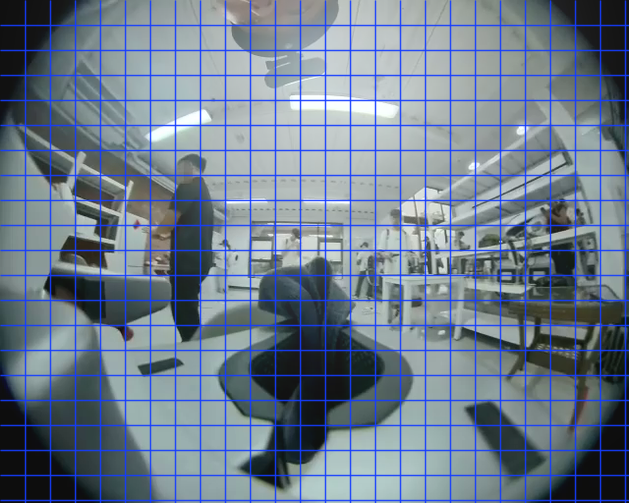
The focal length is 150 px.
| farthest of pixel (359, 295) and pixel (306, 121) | pixel (359, 295) |
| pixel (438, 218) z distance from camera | 17.9ft |
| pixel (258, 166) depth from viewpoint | 9.2ft |
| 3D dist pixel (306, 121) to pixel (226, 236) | 15.0ft |
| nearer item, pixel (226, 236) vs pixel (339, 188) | pixel (339, 188) |
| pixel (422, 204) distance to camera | 18.4ft |
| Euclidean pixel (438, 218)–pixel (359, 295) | 16.7ft |
